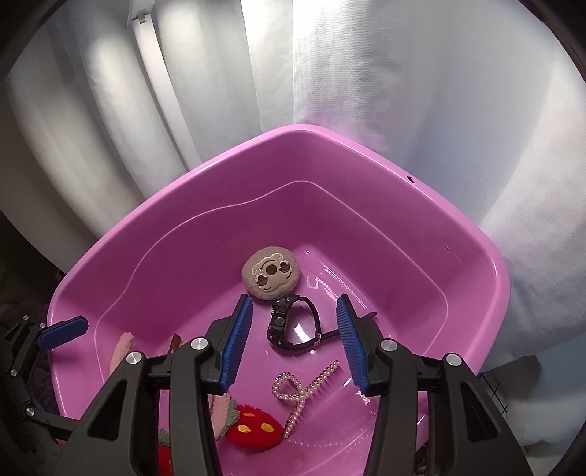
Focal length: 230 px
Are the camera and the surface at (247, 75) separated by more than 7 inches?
Yes.
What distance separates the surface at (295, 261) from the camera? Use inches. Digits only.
11.4
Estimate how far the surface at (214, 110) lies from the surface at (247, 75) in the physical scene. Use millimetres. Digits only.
85
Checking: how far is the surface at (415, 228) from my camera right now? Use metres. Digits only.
0.162
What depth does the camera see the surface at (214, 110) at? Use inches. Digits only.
12.3
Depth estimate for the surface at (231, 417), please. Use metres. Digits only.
0.189
